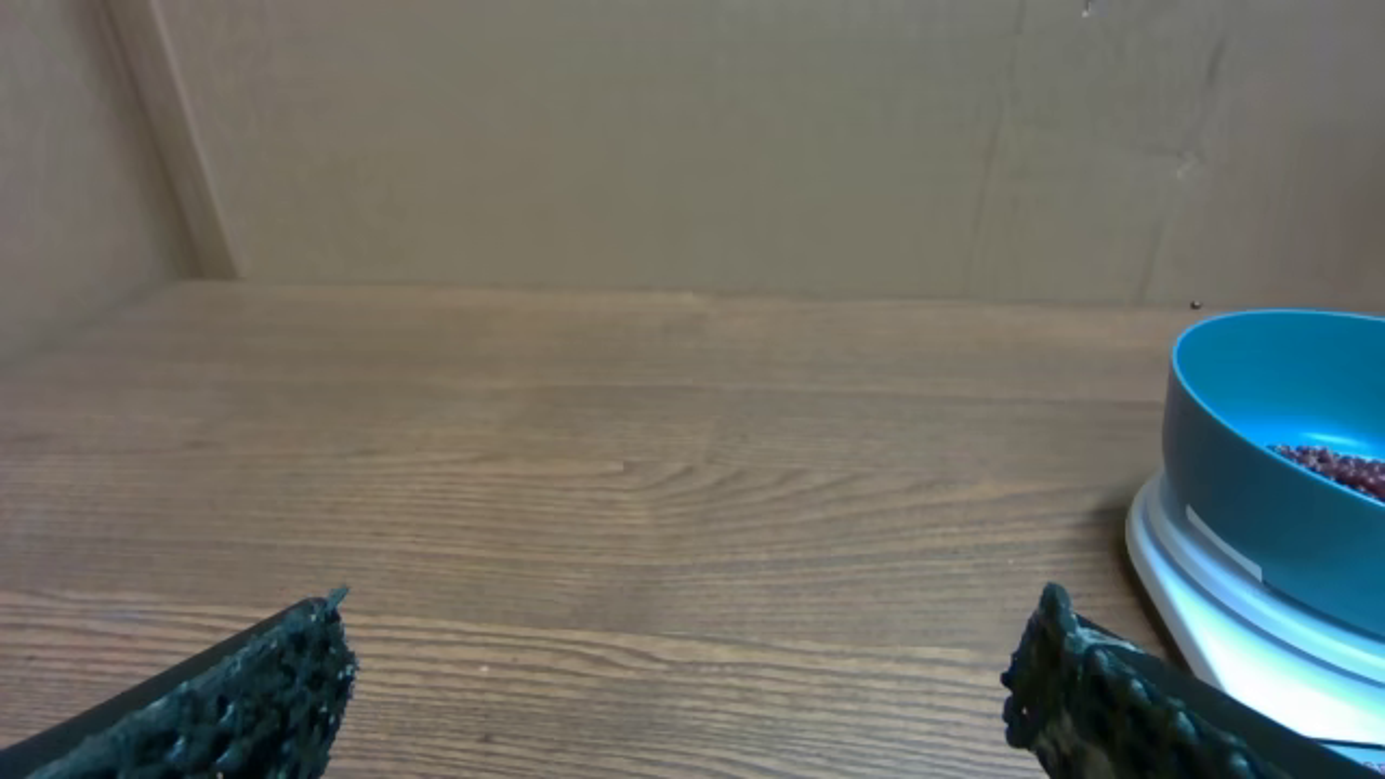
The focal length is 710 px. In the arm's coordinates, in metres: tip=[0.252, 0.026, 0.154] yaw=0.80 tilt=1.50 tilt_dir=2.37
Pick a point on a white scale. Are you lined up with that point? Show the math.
White scale: pixel (1286, 661)
Spot straight below the gripper: below the picture
Error right in the picture ≈ 0.219 m
Error up in the picture ≈ 0.107 m
Picture right, in the arm's axes = (cos(yaw), sin(yaw)) = (cos(0.80), sin(0.80)) = (0.697, 0.717)
Picture up, in the arm's axes = (-sin(yaw), cos(yaw)) = (-0.717, 0.697)
Move = error right × picture right + error up × picture up = 0.219 × (0.697, 0.717) + 0.107 × (-0.717, 0.697) = (0.076, 0.232) m
New position = tip + move = (0.252, 0.026) + (0.076, 0.232) = (0.328, 0.258) m
Distance to move = √(0.076² + 0.232²) = 0.244 m
Lined up (within 0.02 m)? 0.244 ≥ 0.02, so no
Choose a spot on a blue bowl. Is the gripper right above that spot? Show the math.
Blue bowl: pixel (1277, 377)
Spot straight below the gripper: below the picture
Error right in the picture ≈ 0.281 m
Error up in the picture ≈ 0.230 m
Picture right, in the arm's axes = (cos(yaw), sin(yaw)) = (cos(0.80), sin(0.80)) = (0.697, 0.717)
Picture up, in the arm's axes = (-sin(yaw), cos(yaw)) = (-0.717, 0.697)
Move = error right × picture right + error up × picture up = 0.281 × (0.697, 0.717) + 0.230 × (-0.717, 0.697) = (0.031, 0.362) m
New position = tip + move = (0.252, 0.026) + (0.031, 0.362) = (0.283, 0.388) m
Distance to move = √(0.031² + 0.362²) = 0.363 m
Lined up (within 0.02 m)? 0.363 ≥ 0.02, so no
